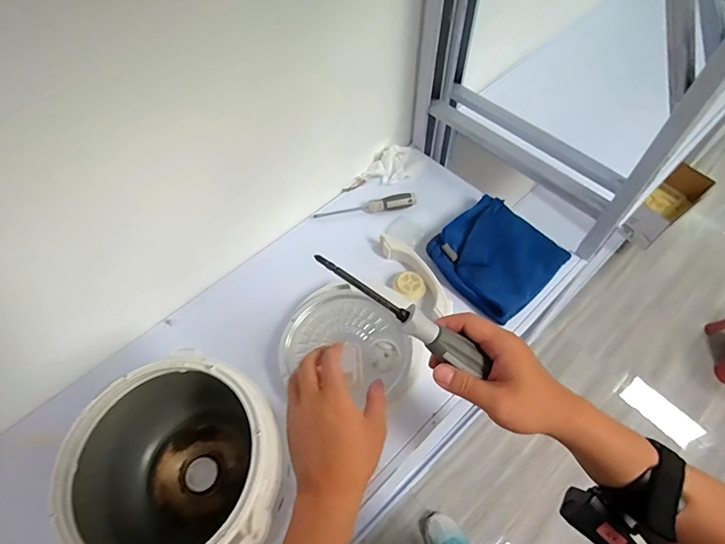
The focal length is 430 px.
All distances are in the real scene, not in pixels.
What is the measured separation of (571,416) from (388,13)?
0.625m

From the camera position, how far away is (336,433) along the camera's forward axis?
391mm

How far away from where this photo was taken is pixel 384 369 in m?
0.604

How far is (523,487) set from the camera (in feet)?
4.434

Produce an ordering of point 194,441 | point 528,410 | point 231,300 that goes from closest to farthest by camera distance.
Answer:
point 528,410
point 194,441
point 231,300

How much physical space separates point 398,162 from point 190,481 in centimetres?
63.5

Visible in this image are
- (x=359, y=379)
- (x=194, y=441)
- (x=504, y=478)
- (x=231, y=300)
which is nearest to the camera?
(x=194, y=441)

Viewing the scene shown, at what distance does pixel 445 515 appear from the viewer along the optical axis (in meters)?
1.326

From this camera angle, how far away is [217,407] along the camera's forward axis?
0.527 m

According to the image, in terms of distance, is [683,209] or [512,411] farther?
[683,209]

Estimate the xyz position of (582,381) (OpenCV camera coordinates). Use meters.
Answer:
(0.900, 0.447, 1.764)

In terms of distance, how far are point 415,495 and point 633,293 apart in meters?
1.296

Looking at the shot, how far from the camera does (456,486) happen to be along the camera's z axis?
137.7 centimetres

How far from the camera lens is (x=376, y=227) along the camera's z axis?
30.19 inches

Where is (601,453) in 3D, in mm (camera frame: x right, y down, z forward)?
(205, 156, 370)

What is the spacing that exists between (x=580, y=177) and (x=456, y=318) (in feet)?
1.485

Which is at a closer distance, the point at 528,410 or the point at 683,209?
the point at 528,410

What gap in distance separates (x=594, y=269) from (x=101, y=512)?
1.813 metres

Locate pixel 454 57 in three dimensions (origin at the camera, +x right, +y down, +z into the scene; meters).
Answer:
(0.161, -0.374, 0.752)

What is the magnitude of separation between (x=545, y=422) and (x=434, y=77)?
2.031 feet

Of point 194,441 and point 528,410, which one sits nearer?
point 528,410

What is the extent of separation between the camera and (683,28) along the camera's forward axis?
0.460 metres

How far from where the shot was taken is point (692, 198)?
5.944 feet
